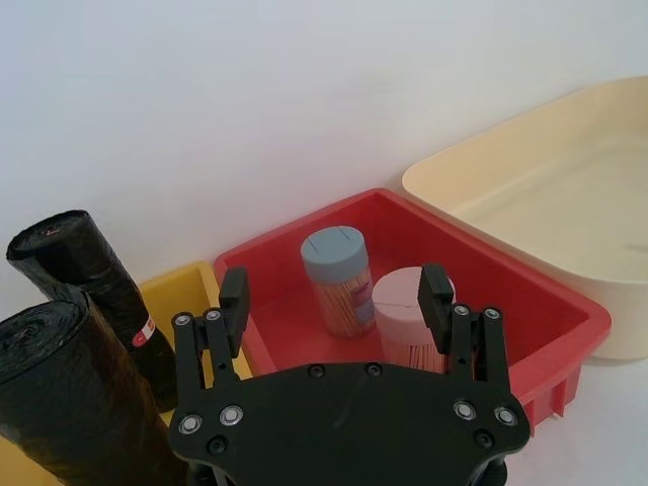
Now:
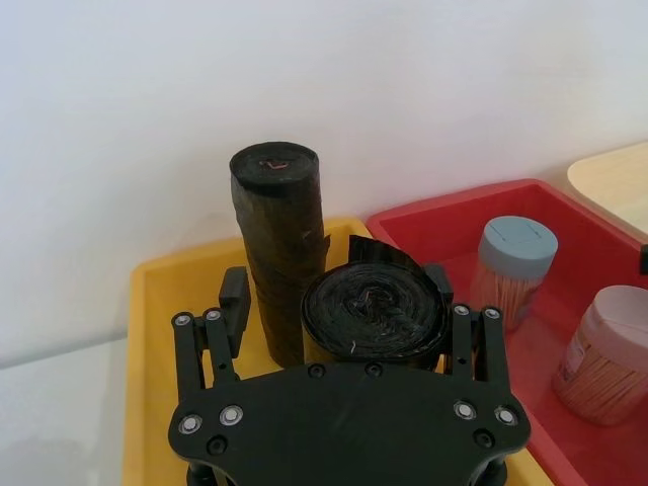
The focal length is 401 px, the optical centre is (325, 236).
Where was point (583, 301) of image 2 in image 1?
hidden
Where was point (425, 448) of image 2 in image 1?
on the gripper
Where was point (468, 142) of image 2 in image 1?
[309, 170]
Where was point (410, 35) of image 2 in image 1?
[209, 97]
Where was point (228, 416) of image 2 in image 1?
on the gripper
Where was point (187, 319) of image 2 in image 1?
on the gripper
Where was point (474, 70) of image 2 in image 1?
[286, 110]
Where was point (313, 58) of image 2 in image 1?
[122, 135]
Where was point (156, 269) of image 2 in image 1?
hidden
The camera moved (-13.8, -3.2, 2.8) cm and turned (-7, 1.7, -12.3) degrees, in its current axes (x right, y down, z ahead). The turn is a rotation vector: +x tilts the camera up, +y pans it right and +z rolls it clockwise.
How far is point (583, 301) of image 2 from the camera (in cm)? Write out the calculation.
In image 1: hidden, so can't triangulate
Estimated depth: about 32.7 cm
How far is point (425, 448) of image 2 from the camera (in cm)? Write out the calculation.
In image 1: it moves with the camera, so can't triangulate
Estimated depth: about 9.2 cm
